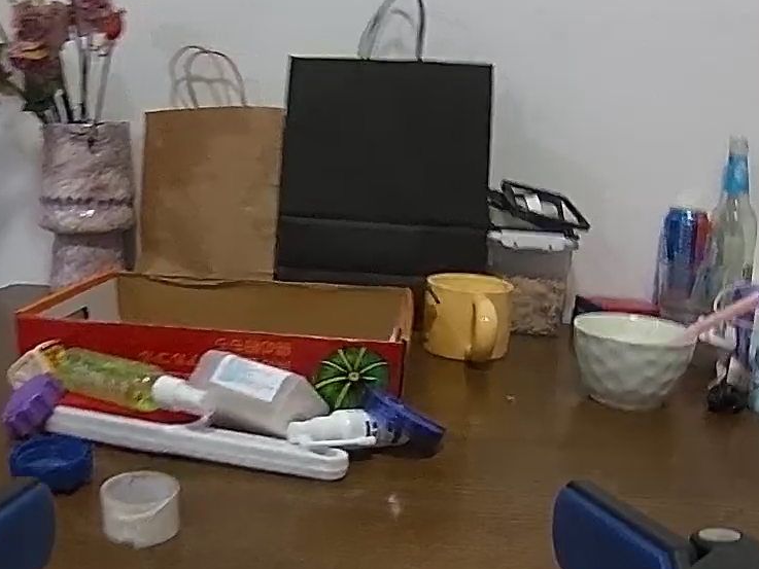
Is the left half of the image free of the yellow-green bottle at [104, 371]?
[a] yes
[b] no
[b] no

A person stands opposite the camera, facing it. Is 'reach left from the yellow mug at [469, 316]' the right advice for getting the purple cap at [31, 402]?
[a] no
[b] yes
[a] no

